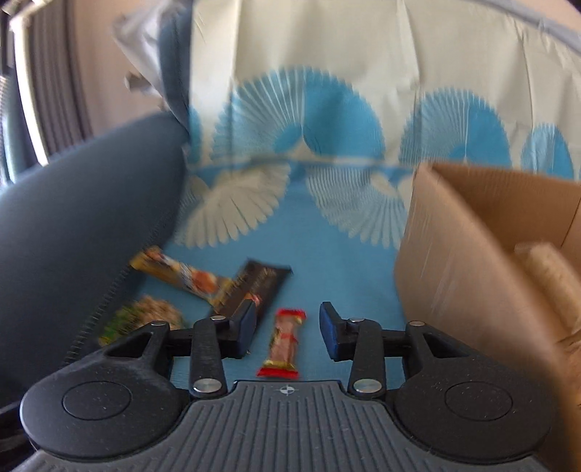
Of the cardboard box at pixel (454, 254) and the small red-wrapped bar at pixel (285, 340), the one sitting further away is the small red-wrapped bar.
The extra depth of the surface at (362, 226) over the surface at (414, 337) is 27.5 cm.
Of the surface at (90, 416) and the surface at (175, 253), the one farther from the camera is the surface at (175, 253).
Seen from the camera, the surface at (287, 219) lies at a depth of 35.4 cm.
